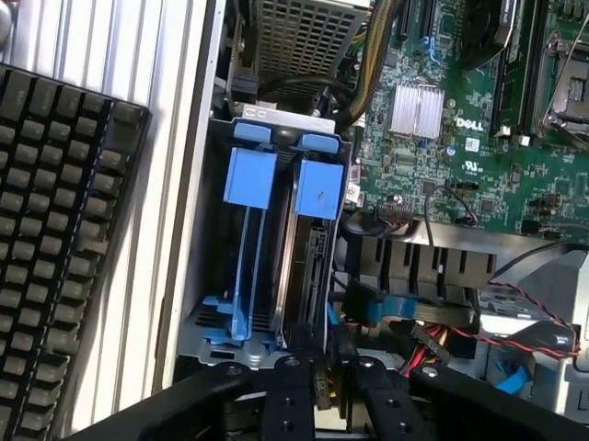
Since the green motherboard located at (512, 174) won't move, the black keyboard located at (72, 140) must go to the right in the image to meet it.
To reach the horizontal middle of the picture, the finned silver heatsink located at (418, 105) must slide left.
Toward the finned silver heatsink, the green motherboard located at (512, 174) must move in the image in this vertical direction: up.
